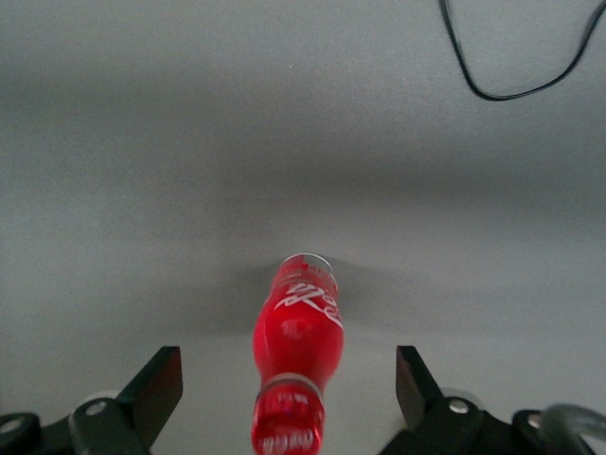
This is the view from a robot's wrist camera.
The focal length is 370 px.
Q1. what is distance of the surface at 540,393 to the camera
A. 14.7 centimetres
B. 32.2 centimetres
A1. B

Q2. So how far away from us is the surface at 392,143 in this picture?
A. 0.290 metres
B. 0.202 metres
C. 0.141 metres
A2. A

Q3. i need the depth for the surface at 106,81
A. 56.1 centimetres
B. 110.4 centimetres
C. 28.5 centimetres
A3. C

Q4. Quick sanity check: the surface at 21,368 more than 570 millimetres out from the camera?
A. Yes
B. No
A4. B

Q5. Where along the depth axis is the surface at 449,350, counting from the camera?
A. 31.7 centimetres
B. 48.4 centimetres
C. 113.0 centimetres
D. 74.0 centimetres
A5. A

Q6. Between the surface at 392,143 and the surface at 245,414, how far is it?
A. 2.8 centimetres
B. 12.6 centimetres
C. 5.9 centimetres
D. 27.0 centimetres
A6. D

